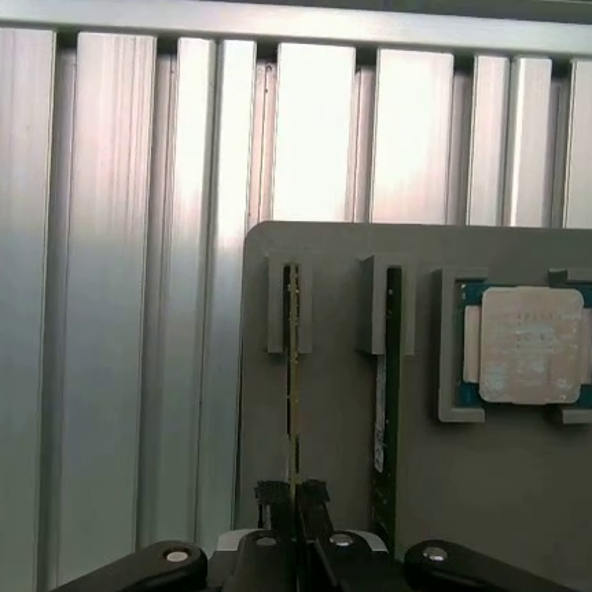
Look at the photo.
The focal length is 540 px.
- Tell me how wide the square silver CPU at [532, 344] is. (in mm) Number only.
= 39
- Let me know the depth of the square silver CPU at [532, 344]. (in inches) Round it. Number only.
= 8
